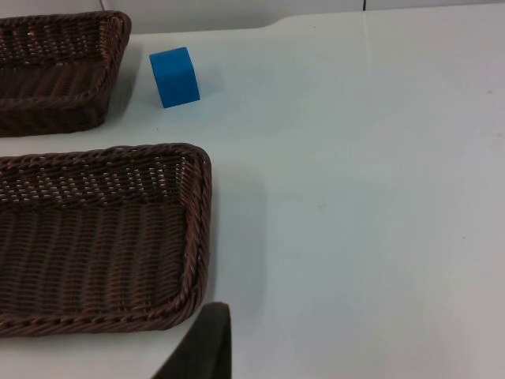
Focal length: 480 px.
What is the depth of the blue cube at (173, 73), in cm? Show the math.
True size ~ 6.6 cm
Opposite edges: (168, 50), (181, 103)
Size in the image = sqrt((181 - 168)**2 + (103 - 50)**2) = 55 px
Distance from the camera = focal length * true size / size in the image = 480 * 6.6 / 55 = 57.6 cm
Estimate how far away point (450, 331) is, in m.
0.40
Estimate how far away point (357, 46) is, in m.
0.66
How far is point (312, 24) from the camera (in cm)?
71.1
